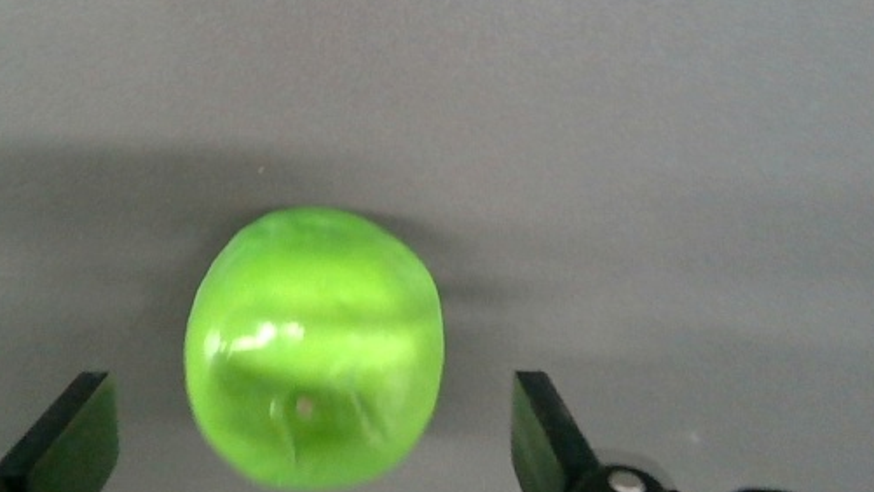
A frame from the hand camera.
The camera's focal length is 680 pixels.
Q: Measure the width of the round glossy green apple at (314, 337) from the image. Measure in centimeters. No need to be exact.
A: It's about 7 cm across.
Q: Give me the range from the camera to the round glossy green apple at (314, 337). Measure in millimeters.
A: The round glossy green apple at (314, 337) sits about 163 mm away.
